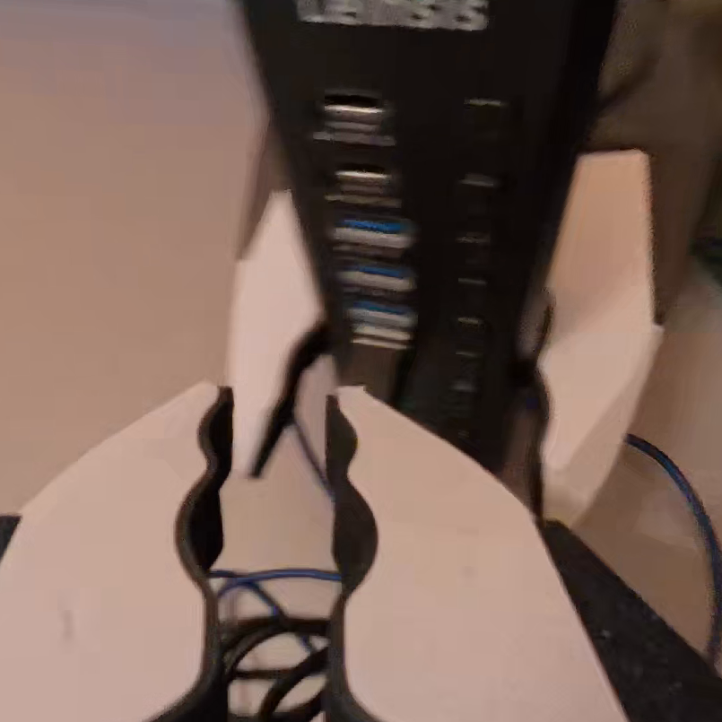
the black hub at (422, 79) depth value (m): 0.108
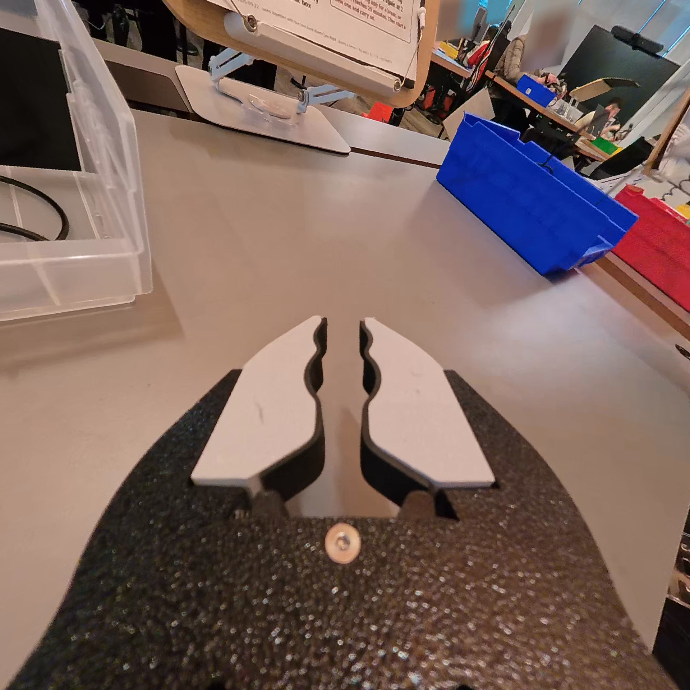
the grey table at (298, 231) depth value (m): 0.286
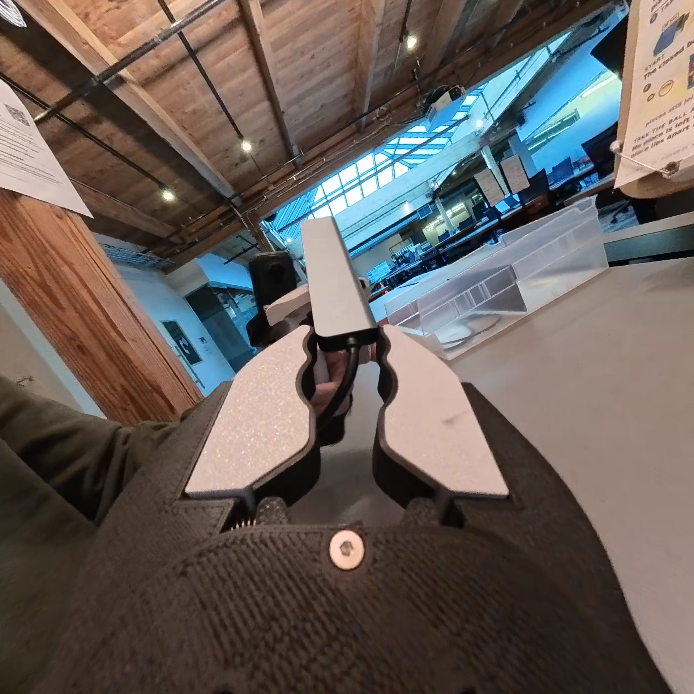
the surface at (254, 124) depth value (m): 3.725
